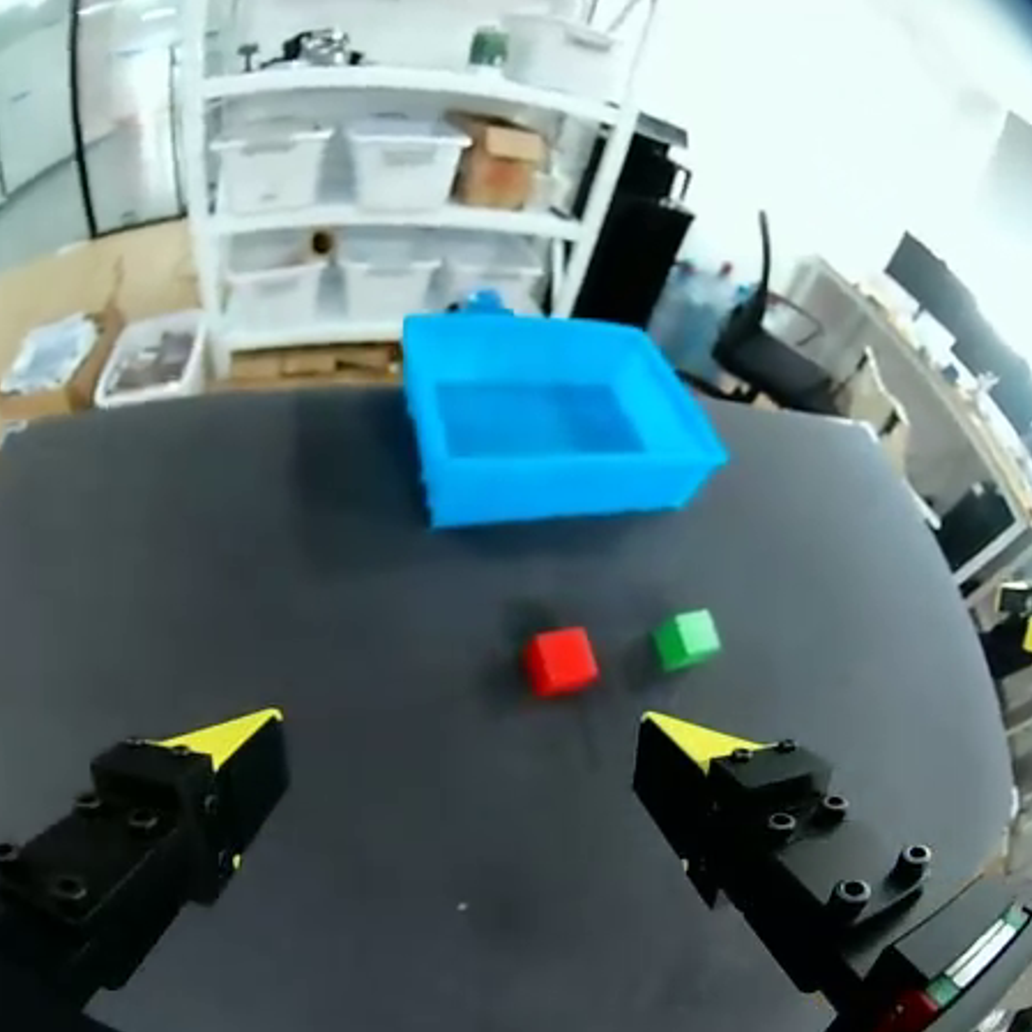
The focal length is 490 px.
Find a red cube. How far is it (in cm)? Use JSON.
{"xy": [560, 662], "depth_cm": 26.8}
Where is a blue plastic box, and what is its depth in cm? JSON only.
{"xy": [544, 415], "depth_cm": 42.0}
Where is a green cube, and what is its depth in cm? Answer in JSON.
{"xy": [687, 639], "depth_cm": 28.9}
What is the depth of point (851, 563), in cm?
40.6
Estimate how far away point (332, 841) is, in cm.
21.8
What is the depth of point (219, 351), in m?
1.347
